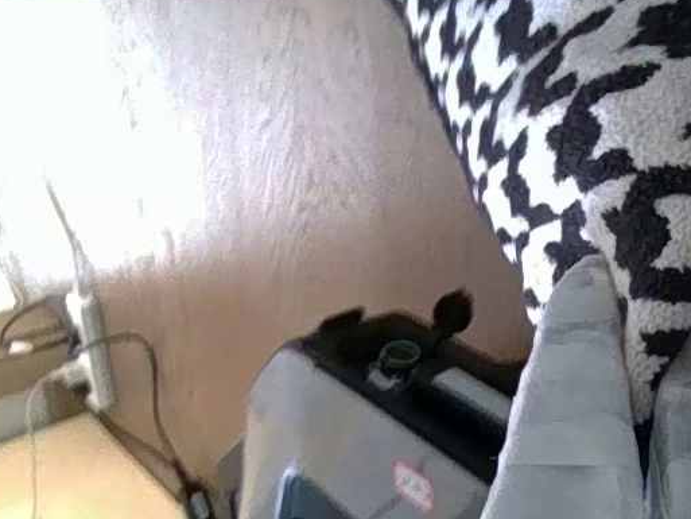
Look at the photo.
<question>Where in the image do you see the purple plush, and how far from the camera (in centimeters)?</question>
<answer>Not found</answer>
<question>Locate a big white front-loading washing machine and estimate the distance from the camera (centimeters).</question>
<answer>Not in this picture</answer>
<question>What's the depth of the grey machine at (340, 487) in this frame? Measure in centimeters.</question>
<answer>54.2 cm</answer>
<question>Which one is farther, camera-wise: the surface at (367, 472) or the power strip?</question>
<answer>The power strip</answer>
